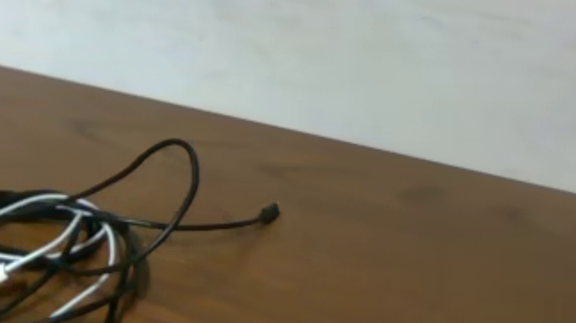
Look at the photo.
Q1. Is pixel (x=184, y=174) nearer to the point the photo was taken from than pixel (x=365, y=61)? Yes or no?
A1. yes

Q2. depth of pixel (x=102, y=297)
Give it in centimeters. Leave out the unit.
A2. 35.4

Q3. Range to pixel (x=203, y=146), in centimeters? Leave out the unit.
A3. 56.7

Q4. How much distance lies between pixel (x=203, y=146) and pixel (x=575, y=45), point to point, in centimeters? Leave out the unit.
A4. 36.2

Q5. Tell which is farther away: pixel (x=203, y=41) or pixel (x=575, y=45).
A5. pixel (x=203, y=41)

